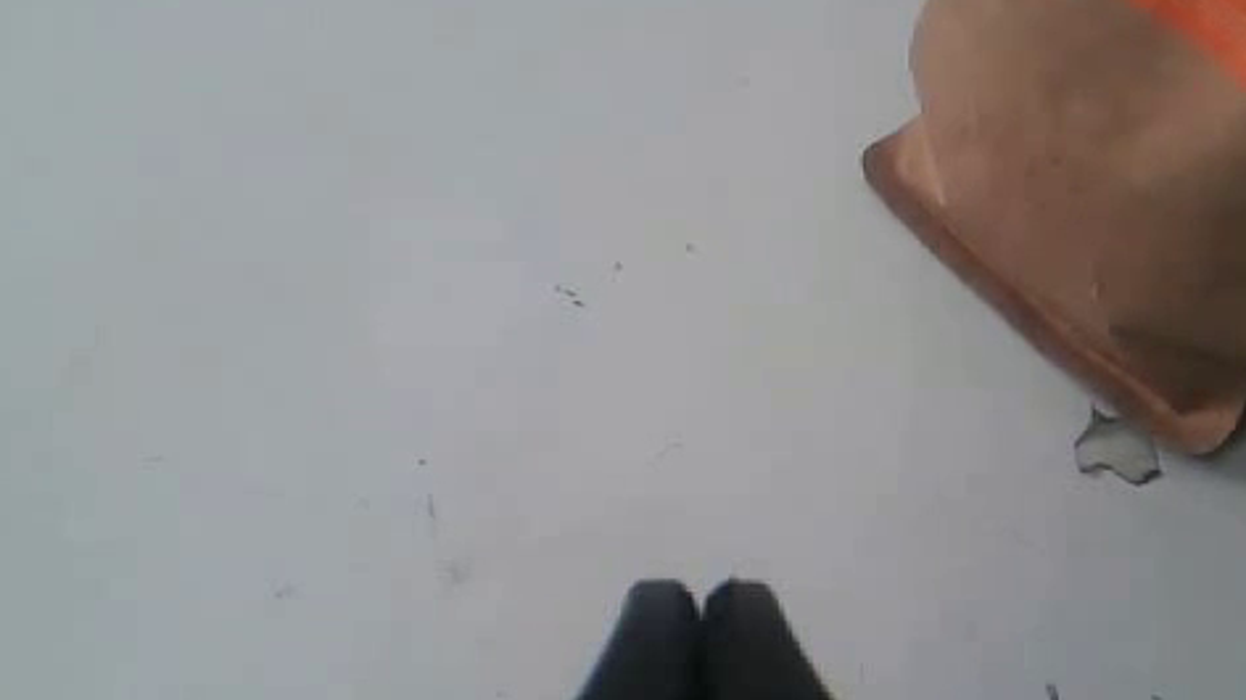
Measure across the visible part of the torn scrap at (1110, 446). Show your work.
True size: about 2.0 cm
Endpoints: (1079, 439), (1161, 458)
Size in the image = sqrt((1161 - 1079)^2 + (458 - 439)^2) = 84 px
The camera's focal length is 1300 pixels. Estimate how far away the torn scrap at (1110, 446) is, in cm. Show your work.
Distance from the camera = focal length * true size / size in the image = 1300 * 2.0 / 84 = 31.0 cm
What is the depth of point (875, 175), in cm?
35.9
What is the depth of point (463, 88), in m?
0.37
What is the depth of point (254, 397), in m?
0.30
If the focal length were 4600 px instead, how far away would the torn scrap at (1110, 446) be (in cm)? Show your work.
Distance from the camera = focal length * true size / size in the image = 4600 * 2.0 / 84 = 109.5 cm
